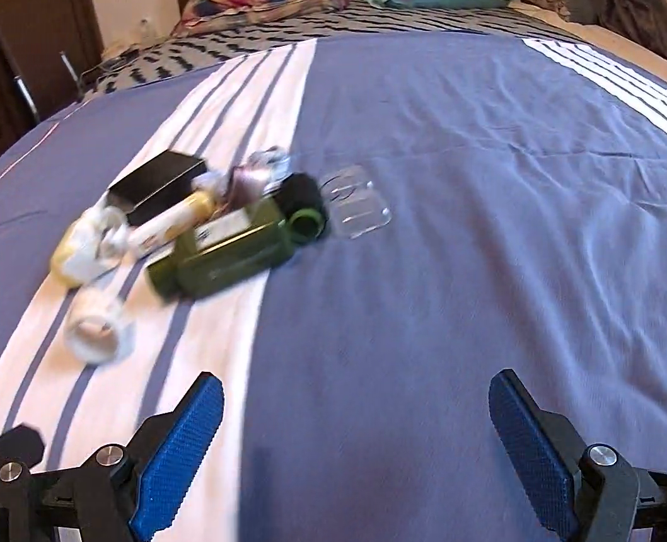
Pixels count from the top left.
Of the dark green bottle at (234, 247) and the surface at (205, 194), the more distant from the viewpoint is the surface at (205, 194).
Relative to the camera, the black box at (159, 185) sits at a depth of 0.278 m.
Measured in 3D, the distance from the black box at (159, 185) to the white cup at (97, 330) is 0.141 m.
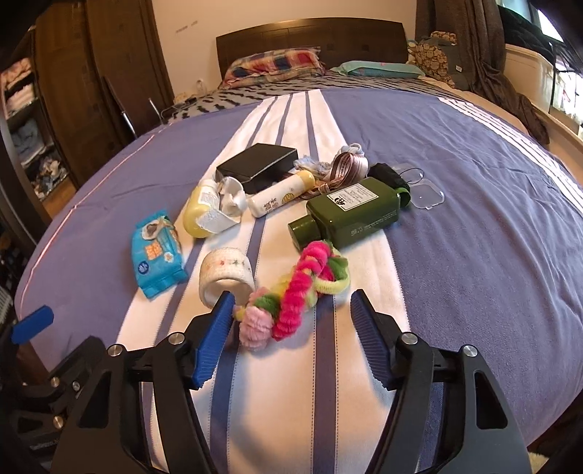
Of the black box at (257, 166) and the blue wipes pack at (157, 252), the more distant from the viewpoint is the black box.
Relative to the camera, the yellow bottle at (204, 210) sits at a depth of 0.172 m.
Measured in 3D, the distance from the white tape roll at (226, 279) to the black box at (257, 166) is 0.146 m.
